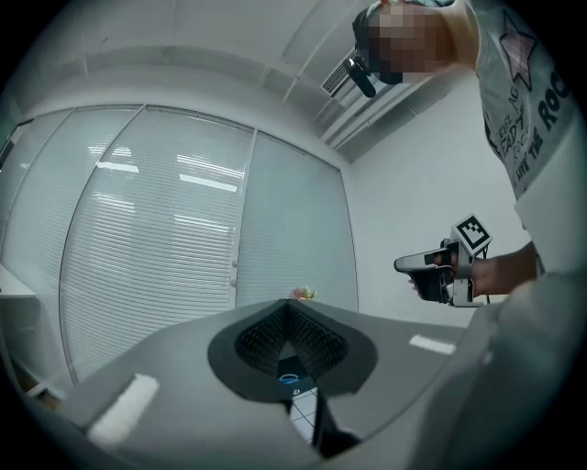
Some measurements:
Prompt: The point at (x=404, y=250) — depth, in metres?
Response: 1.087

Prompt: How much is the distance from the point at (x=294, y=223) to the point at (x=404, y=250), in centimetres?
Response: 104.9

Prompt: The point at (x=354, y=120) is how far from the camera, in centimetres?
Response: 141.4

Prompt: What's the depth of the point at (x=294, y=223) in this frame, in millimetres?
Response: 1027

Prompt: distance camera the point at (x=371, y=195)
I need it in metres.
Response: 1.521

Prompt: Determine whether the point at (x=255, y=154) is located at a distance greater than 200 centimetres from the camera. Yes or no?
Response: no

